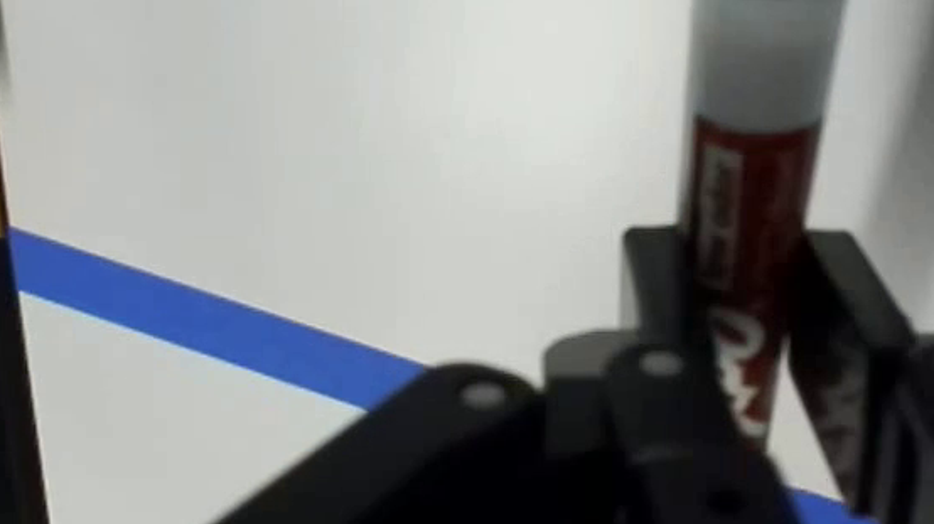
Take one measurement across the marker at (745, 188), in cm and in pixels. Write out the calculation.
Physical size ≈ 1.6 cm
Endpoints: (684, 180), (808, 197)
Apparent size = sqrt((808 - 684)^2 + (197 - 180)^2) = 125 px
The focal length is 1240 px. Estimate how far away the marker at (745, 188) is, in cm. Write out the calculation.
Depth = focal length * physical size / apparent size = 1240 * 1.6 / 125 = 15.9 cm
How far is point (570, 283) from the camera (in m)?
0.298
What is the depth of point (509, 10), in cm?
26.5
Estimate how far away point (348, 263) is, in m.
0.318
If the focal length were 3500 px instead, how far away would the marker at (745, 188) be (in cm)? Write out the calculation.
Depth = focal length * physical size / apparent size = 3500 * 1.6 / 125 = 44.8 cm
